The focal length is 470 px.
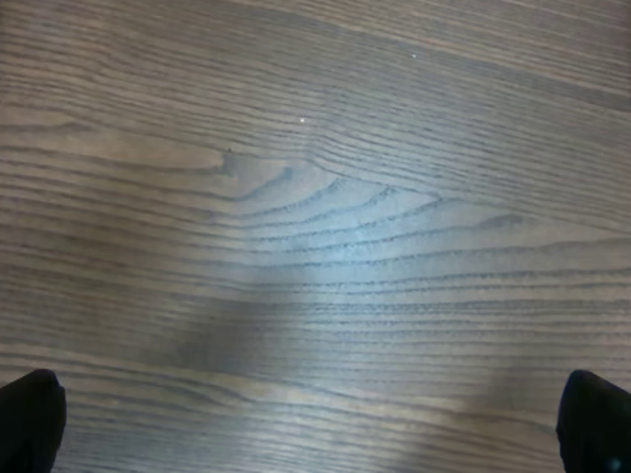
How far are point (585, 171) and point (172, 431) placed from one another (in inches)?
11.67

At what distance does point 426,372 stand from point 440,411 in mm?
25

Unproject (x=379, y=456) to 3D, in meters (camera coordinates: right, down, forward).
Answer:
(0.037, 0.128, 0.275)

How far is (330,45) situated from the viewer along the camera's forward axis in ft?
0.912

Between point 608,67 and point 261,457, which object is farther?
point 608,67

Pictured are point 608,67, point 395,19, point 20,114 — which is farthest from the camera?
point 608,67

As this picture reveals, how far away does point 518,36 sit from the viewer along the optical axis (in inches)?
11.80

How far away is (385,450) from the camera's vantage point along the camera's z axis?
276mm

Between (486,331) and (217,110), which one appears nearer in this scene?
(217,110)

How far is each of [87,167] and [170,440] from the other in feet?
0.511

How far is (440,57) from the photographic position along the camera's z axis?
0.951ft

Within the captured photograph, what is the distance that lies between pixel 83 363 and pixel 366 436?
16.3cm

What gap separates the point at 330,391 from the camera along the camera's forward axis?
27.1cm

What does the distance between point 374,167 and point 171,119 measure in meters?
0.120

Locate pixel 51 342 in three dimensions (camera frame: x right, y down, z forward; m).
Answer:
(-0.141, 0.056, 0.246)

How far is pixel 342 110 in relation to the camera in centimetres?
27.8

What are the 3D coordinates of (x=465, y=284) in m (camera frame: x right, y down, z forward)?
(0.091, 0.029, 0.288)

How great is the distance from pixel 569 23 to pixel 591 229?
0.135 meters

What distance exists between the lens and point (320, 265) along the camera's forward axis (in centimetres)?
27.3

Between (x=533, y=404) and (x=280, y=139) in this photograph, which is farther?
(x=533, y=404)

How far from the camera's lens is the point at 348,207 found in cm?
27.7

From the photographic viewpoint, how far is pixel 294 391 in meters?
0.268

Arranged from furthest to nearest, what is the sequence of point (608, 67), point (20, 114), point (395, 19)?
point (608, 67), point (395, 19), point (20, 114)
